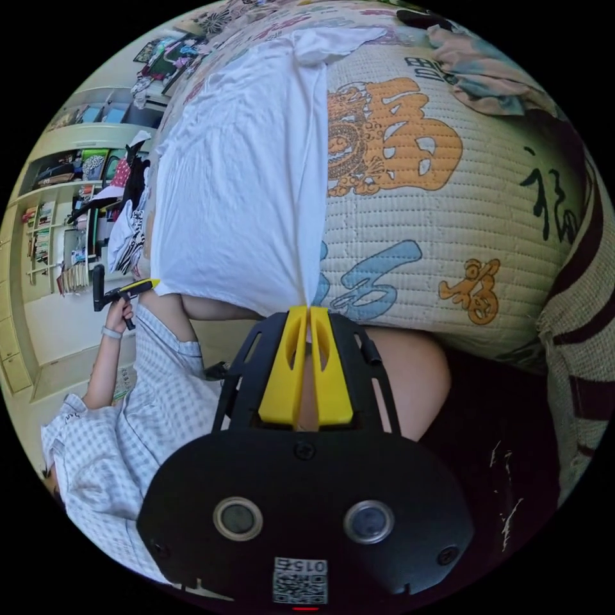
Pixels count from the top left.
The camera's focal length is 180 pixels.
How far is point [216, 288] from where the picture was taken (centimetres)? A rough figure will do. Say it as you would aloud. Twenty-eight centimetres
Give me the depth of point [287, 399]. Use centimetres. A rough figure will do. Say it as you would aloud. Six centimetres
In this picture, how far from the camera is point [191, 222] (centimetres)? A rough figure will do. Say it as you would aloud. Twenty-five centimetres
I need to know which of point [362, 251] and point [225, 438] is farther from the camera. Point [362, 251]
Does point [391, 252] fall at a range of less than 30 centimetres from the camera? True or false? True
